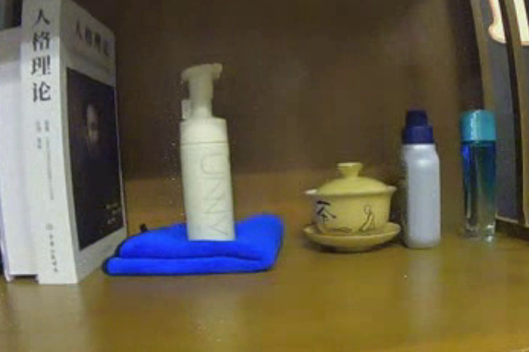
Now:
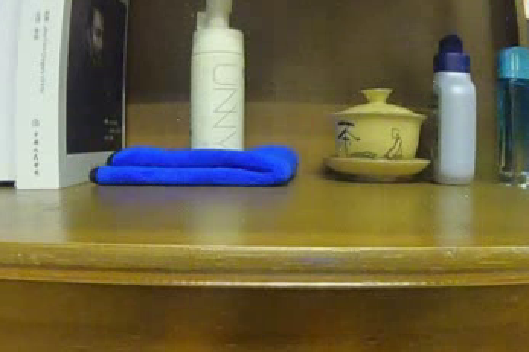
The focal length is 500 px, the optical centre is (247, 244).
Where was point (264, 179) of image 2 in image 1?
[254, 265]
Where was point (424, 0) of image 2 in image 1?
[393, 51]
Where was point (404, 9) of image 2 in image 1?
[375, 61]
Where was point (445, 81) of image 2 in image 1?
[412, 154]
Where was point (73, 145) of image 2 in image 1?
[84, 240]
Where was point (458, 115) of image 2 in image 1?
[423, 186]
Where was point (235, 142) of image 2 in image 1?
[226, 226]
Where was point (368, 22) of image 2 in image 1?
[340, 85]
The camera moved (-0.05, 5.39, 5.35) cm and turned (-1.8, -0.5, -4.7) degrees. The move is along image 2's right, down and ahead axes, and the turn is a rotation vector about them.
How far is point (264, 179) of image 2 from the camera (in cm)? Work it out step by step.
Match in image 1: (254, 265)
Lens distortion: too large to triangulate
Estimated depth ≈ 33.2 cm
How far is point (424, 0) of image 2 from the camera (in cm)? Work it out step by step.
Match in image 1: (393, 51)
Lens distortion: too large to triangulate
Estimated depth ≈ 43.3 cm
